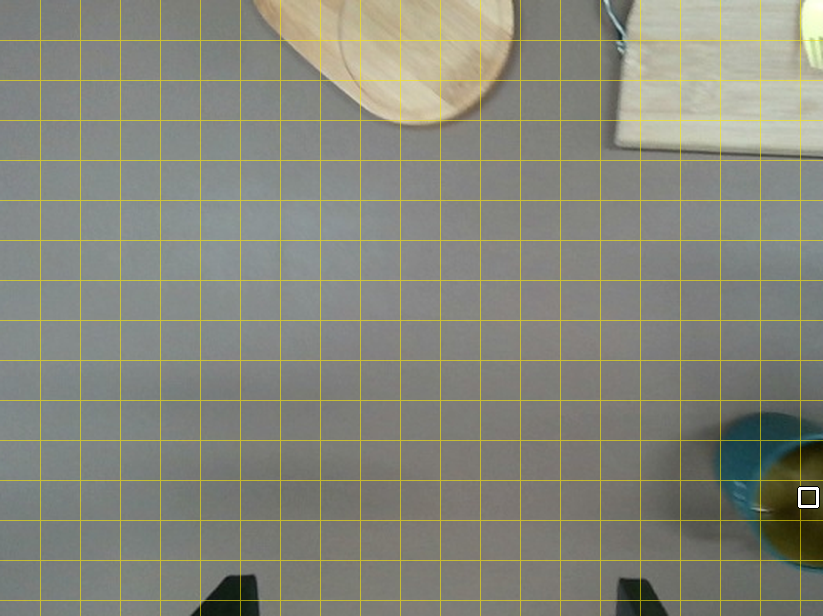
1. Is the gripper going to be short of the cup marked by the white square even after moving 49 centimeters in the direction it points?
no
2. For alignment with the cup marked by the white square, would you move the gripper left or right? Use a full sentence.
To reach the cup marked by the white square, the hand has to go right.
